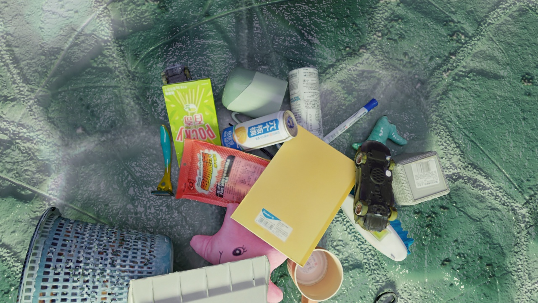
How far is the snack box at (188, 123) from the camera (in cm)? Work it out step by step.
Opposite edges: (163, 85), (179, 165)
Actual size ~ 14.9 cm
Size in the image = sqrt((179 - 163)**2 + (165 - 85)**2) = 82 px
Focal length ~ 390 px
Depth = focal length * actual size / size in the image = 390 * 14.9 / 82 = 70.9 cm
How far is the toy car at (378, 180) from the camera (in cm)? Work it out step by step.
Opposite edges: (375, 140), (375, 231)
Actual size ~ 15.4 cm
Size in the image = 231 - 140 = 91 px
Depth = focal length * actual size / size in the image = 390 * 15.4 / 91 = 66.0 cm
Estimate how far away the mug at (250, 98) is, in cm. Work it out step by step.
Opposite edges: (223, 90), (280, 107)
Actual size ~ 11.3 cm
Size in the image = sqrt((280 - 223)**2 + (107 - 90)**2) = 59 px
Depth = focal length * actual size / size in the image = 390 * 11.3 / 59 = 74.7 cm
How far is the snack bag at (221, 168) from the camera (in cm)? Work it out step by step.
Opposite edges: (183, 149), (268, 163)
Actual size ~ 15.7 cm
Size in the image = sqrt((268 - 183)**2 + (163 - 149)**2) = 86 px
Depth = focal length * actual size / size in the image = 390 * 15.7 / 86 = 71.2 cm
